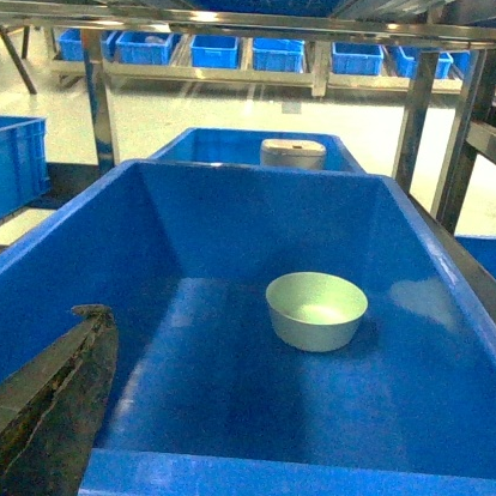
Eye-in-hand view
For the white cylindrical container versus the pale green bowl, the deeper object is the white cylindrical container.
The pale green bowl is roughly 4.4 inches across.
